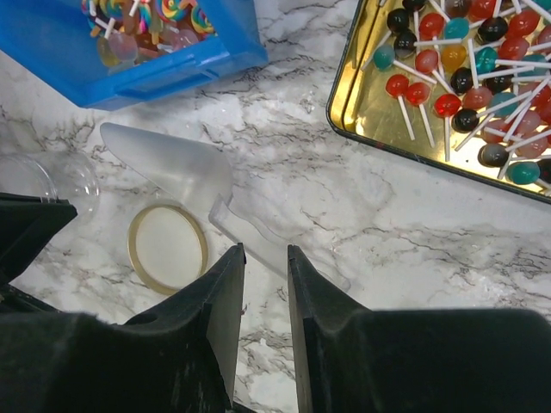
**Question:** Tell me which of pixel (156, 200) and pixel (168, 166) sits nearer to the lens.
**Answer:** pixel (168, 166)

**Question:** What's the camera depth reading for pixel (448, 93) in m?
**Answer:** 0.208 meters

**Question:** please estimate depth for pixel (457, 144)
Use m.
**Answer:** 0.212 meters

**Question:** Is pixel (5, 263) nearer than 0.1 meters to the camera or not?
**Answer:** nope

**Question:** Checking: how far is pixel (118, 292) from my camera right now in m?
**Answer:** 0.355 meters

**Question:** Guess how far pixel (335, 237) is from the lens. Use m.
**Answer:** 0.259 meters

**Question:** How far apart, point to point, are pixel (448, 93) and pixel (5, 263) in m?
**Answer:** 0.336 meters

